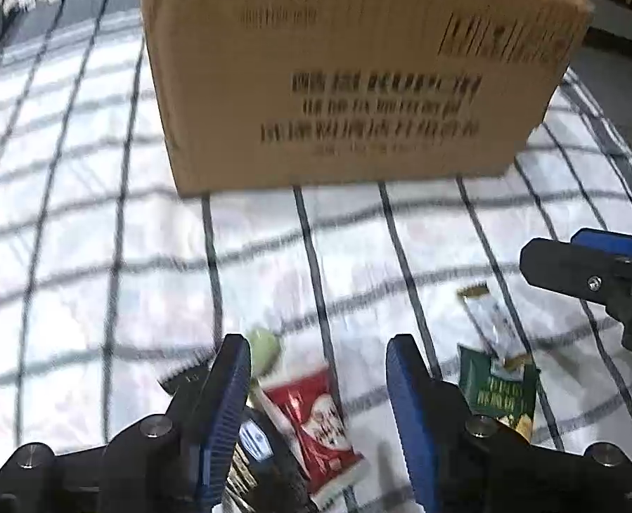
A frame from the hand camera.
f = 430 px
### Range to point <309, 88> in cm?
approx. 20.0 cm

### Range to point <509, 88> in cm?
approx. 21.5 cm

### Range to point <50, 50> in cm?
approx. 34.5 cm

